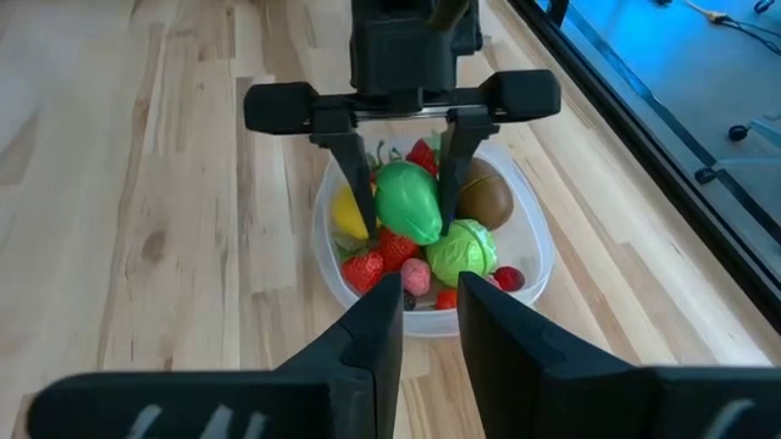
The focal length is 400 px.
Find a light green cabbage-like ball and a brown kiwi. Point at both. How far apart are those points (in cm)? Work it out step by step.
Light green cabbage-like ball: pixel (464, 249), depth: about 28.9 cm
Brown kiwi: pixel (487, 194), depth: about 30.8 cm
Offset in the image plane: about 4.6 cm
Depth offset = 30.8 - 28.9 = 1.9 cm
Distance = sqrt(offset in the image plane^2 + depth offset^2) = sqrt(4.6^2 + 1.9^2) = 5.0 cm
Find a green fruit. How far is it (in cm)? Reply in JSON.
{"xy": [409, 203], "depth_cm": 26.9}
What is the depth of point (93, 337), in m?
0.272
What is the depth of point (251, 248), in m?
0.324
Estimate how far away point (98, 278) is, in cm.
29.7
